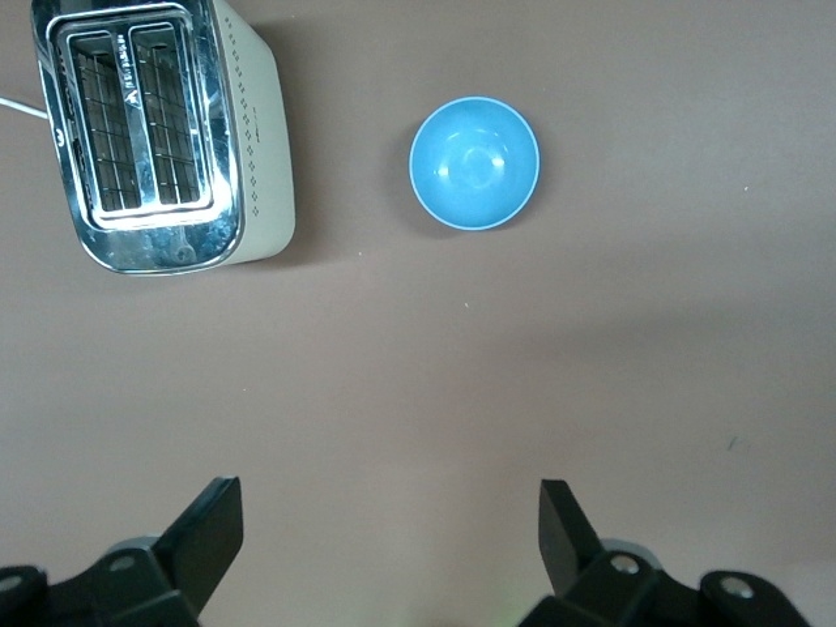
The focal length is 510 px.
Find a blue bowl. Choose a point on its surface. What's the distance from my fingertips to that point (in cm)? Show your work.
Where the fingertips would meet: at (390, 510), depth ≈ 16.4 cm
Blue bowl: at (474, 157), depth ≈ 55.6 cm
Ahead = object depth - fingertip depth = 55.6 - 16.4 = 39.2 cm
Right of the fingertips ≈ 6.8 cm
Down from the fingertips ≈ -24.0 cm
Straight-line distance = sqrt(ahead^2 + right^2 + down^2) = sqrt(39.2^2 + 6.8^2 + (-24.0)^2) = 46.5 cm
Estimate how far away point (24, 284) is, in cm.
62.2
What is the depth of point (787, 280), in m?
0.58
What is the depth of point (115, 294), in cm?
61.9
